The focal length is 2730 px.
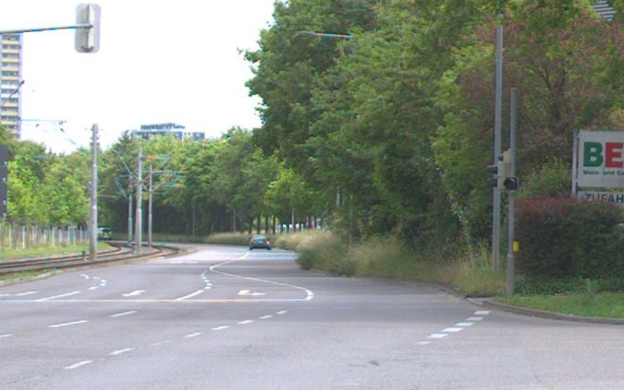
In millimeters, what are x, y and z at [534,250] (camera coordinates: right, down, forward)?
(4557, 1111, 55945)

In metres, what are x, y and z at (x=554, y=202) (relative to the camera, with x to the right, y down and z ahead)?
(5.18, 0.14, 58.27)

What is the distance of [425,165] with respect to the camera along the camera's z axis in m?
78.7

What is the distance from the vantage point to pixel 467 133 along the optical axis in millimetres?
65217

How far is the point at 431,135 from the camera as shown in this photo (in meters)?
75.8

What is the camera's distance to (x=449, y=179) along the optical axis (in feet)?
260

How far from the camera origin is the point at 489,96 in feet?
212

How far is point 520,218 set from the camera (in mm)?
62290

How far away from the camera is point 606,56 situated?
6305 cm

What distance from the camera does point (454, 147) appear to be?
68.9 m

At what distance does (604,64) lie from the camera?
209ft
